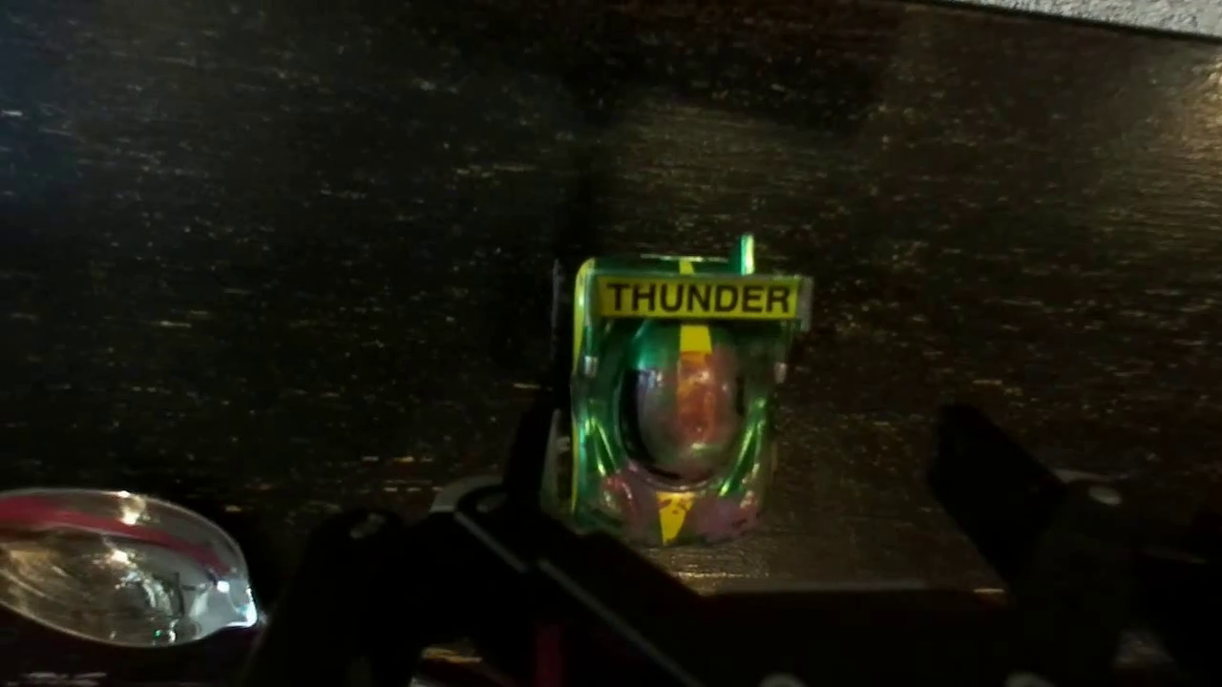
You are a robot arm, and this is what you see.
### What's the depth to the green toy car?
16.5 centimetres

